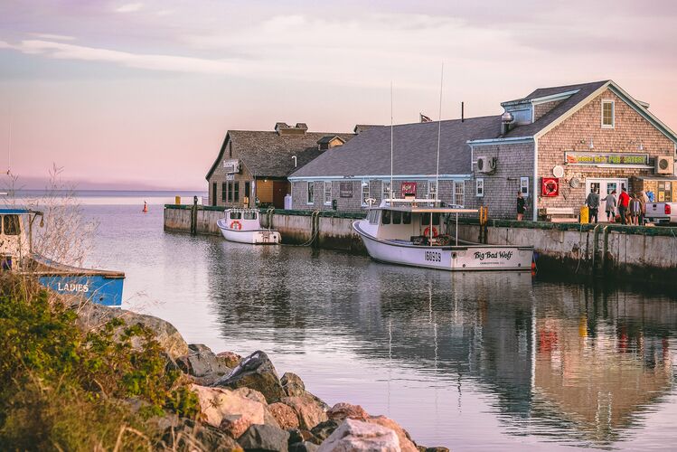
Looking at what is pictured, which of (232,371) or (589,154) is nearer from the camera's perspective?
(232,371)

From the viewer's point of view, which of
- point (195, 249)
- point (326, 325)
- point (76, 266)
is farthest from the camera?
point (195, 249)

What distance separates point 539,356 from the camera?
21625 mm

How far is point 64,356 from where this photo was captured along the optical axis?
1102cm

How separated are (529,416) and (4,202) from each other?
51.2ft

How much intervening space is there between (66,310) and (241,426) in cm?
349

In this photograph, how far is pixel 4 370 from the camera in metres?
10.9

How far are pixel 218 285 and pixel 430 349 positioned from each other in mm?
16456

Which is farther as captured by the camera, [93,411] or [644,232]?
[644,232]

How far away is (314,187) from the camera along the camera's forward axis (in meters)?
64.6

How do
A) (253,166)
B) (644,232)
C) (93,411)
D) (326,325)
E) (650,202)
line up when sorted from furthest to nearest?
1. (253,166)
2. (650,202)
3. (644,232)
4. (326,325)
5. (93,411)

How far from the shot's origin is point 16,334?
11.3 m

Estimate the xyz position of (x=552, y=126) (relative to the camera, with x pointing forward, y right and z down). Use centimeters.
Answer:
(4378, 967, -451)

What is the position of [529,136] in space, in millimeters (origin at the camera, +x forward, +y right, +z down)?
(43281, 8514, -3974)

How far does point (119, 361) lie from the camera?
1177cm

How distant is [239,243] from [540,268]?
26939 mm

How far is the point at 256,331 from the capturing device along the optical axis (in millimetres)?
24984

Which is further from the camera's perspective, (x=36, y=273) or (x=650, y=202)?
(x=650, y=202)

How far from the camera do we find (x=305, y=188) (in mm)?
66000

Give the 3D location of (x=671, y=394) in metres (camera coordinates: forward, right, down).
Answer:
(17.66, 6.06, 3.07)

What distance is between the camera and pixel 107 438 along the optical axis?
8.78 meters

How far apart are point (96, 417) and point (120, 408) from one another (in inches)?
17.7

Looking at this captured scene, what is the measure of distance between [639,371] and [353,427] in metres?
11.3
